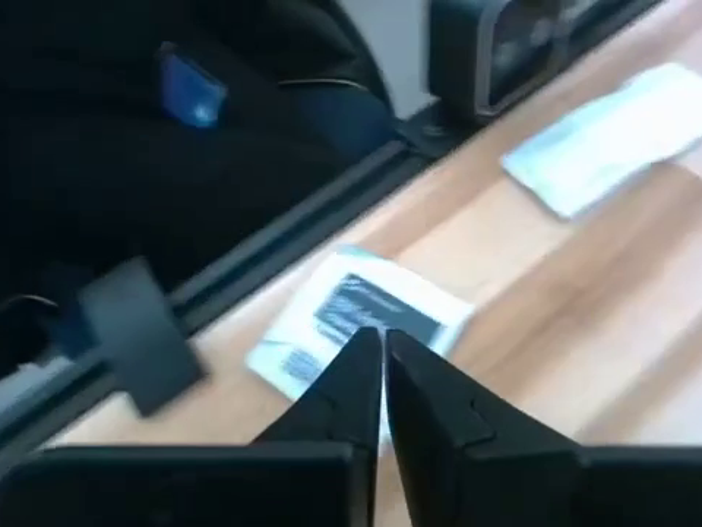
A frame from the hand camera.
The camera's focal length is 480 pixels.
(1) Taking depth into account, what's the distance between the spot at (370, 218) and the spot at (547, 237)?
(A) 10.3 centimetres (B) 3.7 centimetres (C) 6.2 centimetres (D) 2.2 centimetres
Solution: (C)
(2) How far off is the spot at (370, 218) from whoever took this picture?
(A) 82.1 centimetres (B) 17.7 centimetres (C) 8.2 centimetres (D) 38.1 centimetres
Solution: (B)
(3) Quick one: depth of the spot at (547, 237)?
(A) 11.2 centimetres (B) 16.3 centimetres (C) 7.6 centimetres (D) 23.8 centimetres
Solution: (B)
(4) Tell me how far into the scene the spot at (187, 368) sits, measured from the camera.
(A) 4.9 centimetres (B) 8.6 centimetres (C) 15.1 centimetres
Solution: (C)
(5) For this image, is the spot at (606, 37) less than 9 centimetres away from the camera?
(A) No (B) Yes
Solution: (A)
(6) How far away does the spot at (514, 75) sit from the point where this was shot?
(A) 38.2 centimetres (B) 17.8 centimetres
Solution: (B)
